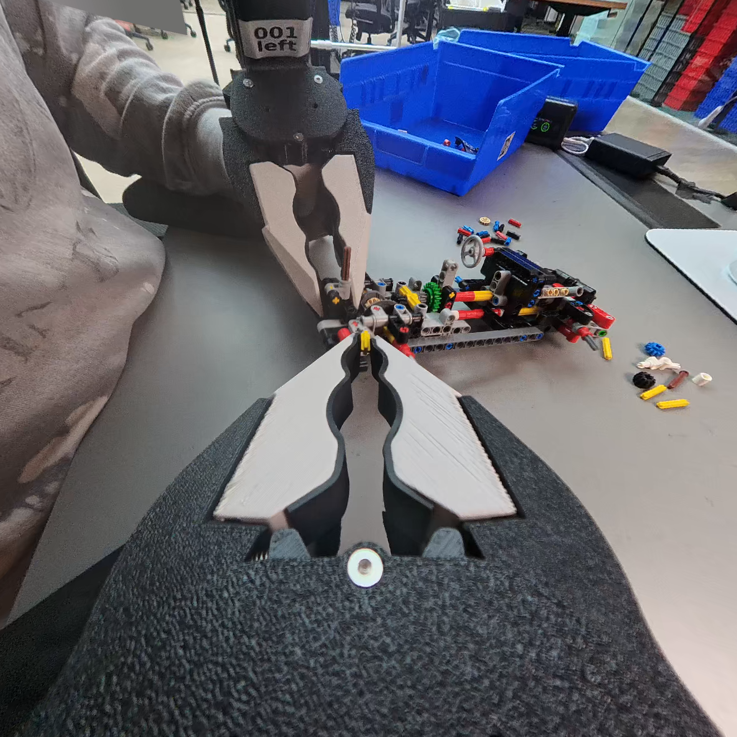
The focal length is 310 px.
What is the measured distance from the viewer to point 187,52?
3379mm

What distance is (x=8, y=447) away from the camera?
0.529 ft

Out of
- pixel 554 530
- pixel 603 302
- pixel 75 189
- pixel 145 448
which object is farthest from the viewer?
pixel 603 302

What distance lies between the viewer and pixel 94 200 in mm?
239

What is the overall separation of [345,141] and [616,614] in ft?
0.816

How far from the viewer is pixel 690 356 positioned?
10.48 inches

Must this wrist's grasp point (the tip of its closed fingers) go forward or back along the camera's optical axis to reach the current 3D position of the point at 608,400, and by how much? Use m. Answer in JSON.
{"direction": "forward", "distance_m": 0.081}

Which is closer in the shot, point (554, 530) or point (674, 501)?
point (554, 530)

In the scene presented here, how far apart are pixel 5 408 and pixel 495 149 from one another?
0.534m

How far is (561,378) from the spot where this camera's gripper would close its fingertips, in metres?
0.178

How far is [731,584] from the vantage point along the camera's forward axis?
0.547 ft

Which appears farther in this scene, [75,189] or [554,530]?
[75,189]

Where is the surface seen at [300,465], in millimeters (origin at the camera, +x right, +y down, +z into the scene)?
(-16, 23, 74)

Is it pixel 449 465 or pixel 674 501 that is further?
pixel 674 501

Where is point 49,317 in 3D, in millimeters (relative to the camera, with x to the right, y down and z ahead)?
(-181, -29, 175)

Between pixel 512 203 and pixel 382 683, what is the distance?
19.48 inches

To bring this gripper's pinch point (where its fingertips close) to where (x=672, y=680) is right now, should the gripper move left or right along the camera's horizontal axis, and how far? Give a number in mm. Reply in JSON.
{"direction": "right", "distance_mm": 43}

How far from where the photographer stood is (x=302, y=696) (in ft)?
0.128

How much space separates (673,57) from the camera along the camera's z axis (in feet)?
11.212

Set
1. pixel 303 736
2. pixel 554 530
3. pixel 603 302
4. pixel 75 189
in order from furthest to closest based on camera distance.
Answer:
1. pixel 603 302
2. pixel 75 189
3. pixel 554 530
4. pixel 303 736

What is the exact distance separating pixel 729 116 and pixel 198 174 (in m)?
5.326

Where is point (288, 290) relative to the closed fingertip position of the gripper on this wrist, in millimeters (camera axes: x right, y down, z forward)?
(-73, -57, 129)

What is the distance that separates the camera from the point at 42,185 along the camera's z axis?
0.602 feet

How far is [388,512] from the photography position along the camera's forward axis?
0.256ft

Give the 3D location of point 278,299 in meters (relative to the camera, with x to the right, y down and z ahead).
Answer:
(-0.080, -0.061, 0.274)

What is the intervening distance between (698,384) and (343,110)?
336 millimetres

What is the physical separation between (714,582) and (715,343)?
21.7 cm
